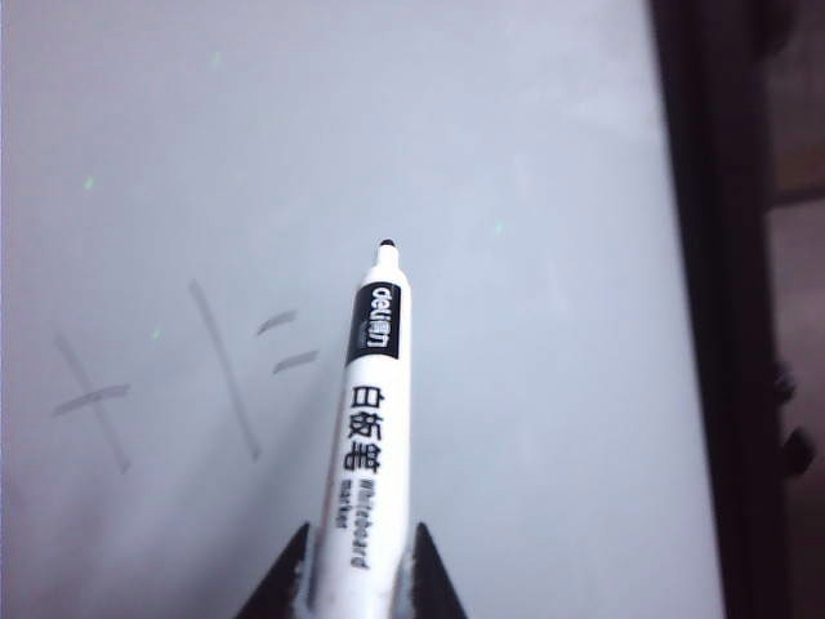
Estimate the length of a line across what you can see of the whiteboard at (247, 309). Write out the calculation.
Real size ~ 39.4 cm
Opposite edges: (9, 309), (685, 309)
Apparent size = 685 - 9 = 676 px
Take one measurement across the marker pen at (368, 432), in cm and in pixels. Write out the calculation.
Real size ~ 1.3 cm
Opposite edges: (340, 428), (410, 438)
Apparent size = sqrt((410 - 340)**2 + (438 - 428)**2) = 71 px
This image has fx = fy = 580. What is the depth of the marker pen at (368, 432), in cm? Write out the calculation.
Depth = focal length * real size / apparent size = 580 * 1.3 / 71 = 10.6 cm
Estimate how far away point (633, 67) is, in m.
0.270
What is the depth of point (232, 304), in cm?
34.2
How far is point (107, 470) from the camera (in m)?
0.404
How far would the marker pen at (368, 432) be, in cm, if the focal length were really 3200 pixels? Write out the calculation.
Depth = focal length * real size / apparent size = 3200 * 1.3 / 71 = 58.6 cm
